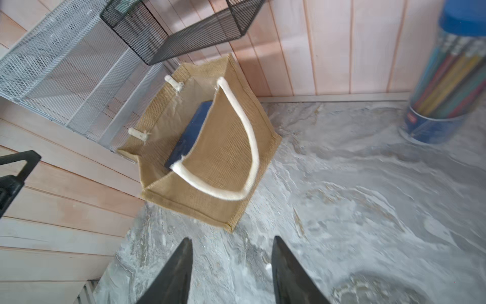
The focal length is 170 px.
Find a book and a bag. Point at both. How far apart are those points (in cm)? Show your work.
Book: pixel (189, 134), depth ≈ 41.5 cm
Bag: pixel (221, 157), depth ≈ 32.2 cm
Gap across the image ≈ 9.7 cm
Depth gap = 41.5 − 32.2 = 9.3 cm
Total distance = √(gap across the image² + depth gap²) = √(9.7² + 9.3²) = 13.4 cm
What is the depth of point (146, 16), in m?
0.447
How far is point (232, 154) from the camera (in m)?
0.338
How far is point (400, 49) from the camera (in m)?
0.325
